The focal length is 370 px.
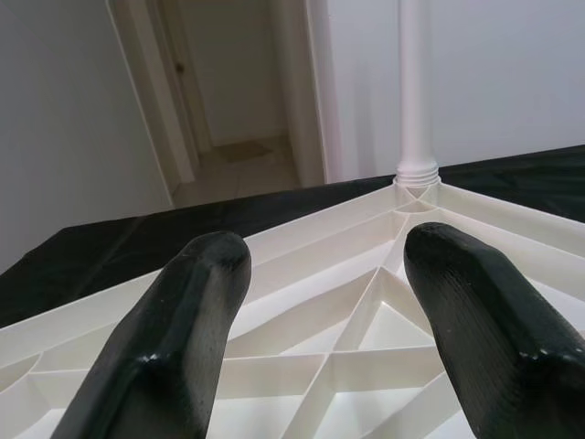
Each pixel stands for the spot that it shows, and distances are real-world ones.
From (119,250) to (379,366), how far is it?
42.5 centimetres

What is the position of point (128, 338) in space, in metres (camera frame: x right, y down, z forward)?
(-0.027, 0.019, 0.060)

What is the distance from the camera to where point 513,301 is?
0.204 ft

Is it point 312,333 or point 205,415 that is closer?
point 205,415

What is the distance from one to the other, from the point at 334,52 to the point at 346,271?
463mm

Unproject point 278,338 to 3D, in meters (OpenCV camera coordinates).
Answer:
(-0.013, 0.088, 0.273)

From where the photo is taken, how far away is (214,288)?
0.074 meters

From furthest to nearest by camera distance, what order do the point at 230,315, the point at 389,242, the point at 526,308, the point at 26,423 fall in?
the point at 389,242, the point at 26,423, the point at 230,315, the point at 526,308

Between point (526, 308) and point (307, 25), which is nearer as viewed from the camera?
point (526, 308)

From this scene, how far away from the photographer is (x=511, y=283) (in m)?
0.066

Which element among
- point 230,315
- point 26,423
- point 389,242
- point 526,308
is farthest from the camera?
point 389,242

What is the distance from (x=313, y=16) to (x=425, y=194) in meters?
0.426

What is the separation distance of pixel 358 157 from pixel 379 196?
320mm

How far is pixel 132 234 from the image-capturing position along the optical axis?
575 millimetres

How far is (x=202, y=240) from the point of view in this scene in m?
0.088

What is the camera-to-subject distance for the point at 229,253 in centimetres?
8.6

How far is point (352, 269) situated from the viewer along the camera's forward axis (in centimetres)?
35.4

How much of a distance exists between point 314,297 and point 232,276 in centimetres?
22.0

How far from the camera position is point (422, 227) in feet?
0.326

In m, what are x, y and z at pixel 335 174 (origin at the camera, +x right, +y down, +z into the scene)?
(0.082, -0.092, 0.762)

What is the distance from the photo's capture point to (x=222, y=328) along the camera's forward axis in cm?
8.2

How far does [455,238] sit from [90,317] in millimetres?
299

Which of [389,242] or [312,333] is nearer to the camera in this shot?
[312,333]
